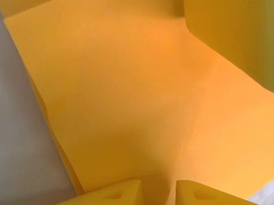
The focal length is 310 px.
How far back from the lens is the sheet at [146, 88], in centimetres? 9.1 cm
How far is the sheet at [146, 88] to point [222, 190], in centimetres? 5.1 cm
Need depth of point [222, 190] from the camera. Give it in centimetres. 11.3 cm
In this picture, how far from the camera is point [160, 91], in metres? 0.093 m
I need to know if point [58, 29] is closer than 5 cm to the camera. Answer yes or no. No
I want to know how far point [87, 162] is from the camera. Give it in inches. 3.4 in
